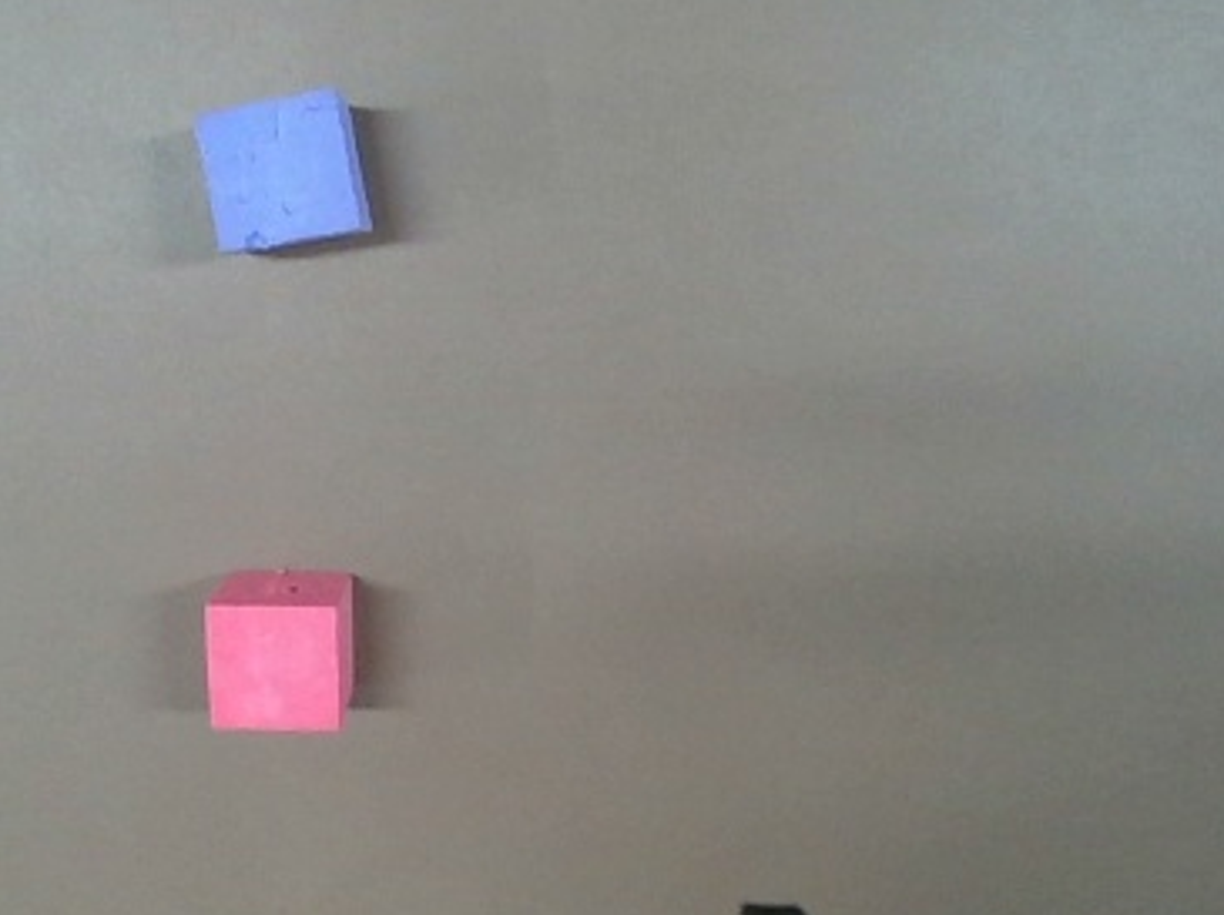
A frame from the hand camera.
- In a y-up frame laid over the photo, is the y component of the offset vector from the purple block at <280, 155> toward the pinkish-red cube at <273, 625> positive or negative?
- Negative.
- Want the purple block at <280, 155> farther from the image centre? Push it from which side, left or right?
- Right.
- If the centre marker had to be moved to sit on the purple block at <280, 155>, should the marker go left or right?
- Left.
